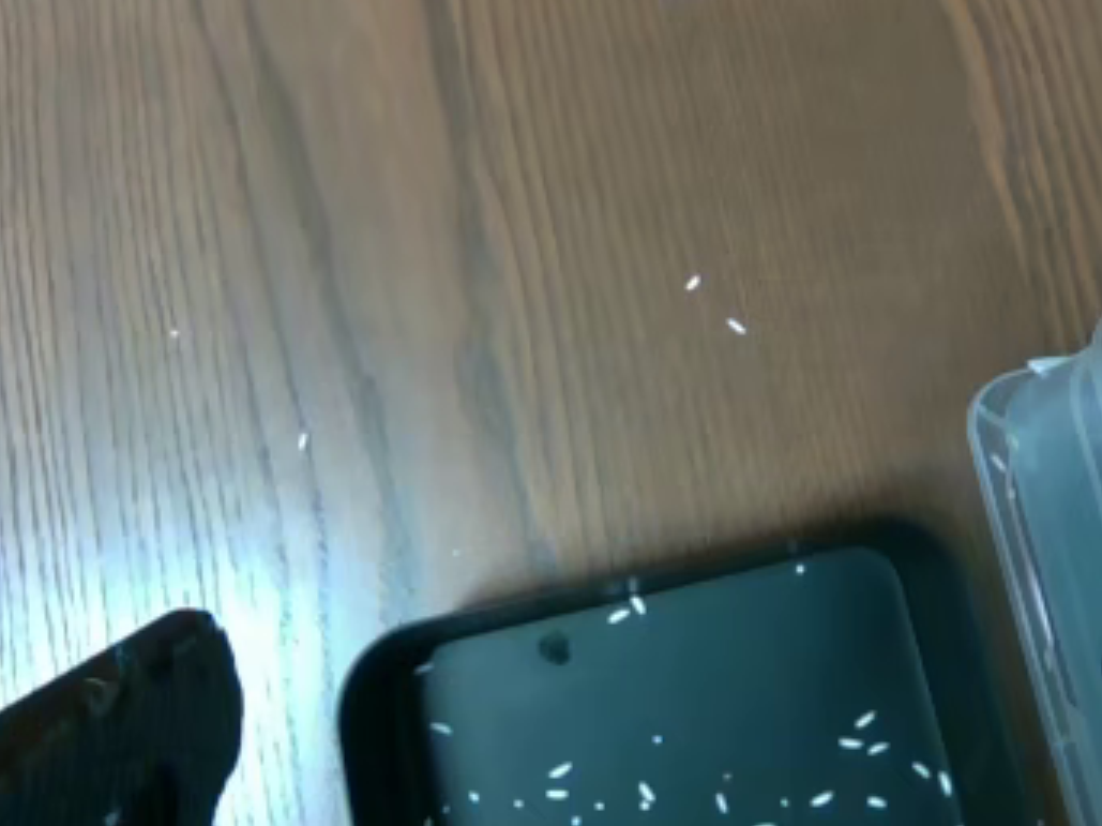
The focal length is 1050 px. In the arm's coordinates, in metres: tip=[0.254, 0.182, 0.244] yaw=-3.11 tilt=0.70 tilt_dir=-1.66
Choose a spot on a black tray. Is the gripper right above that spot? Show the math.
Black tray: pixel (682, 682)
Going straight down, the gripper lands at: (583, 582)
Gap right in the picture: about 0.032 m
Gap up in the picture: about -0.031 m
Picture right, in the arm's axes = (cos(yaw), sin(yaw)) = (cos(-3.11), sin(-3.11)) = (-1.000, -0.032)
Picture up, in the arm's axes = (-sin(yaw), cos(yaw)) = (0.032, -1.000)
Move = gap right * picture right + gap up * picture up = 0.032 * (-1.000, -0.032) + (-0.031) * (0.032, -1.000) = (-0.033, 0.030) m
Goal = tip + move = (0.254, 0.182) + (-0.033, 0.030) = (0.221, 0.212) m
Distance to move = sqrt((-0.033)^2 + 0.030^2) = 0.045 m
Lined up (within 0.02 m)? 0.045 >= 0.02, so no
